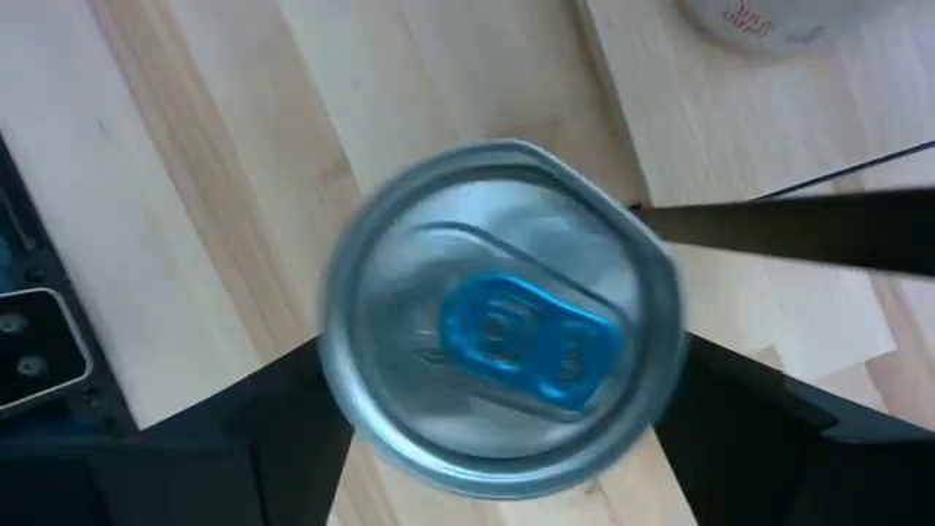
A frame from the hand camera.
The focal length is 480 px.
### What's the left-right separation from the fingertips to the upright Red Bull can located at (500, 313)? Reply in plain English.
About 0.005 m left, I think.

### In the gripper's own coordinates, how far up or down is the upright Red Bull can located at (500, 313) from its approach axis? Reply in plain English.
0.023 m up relative to the gripper axis.

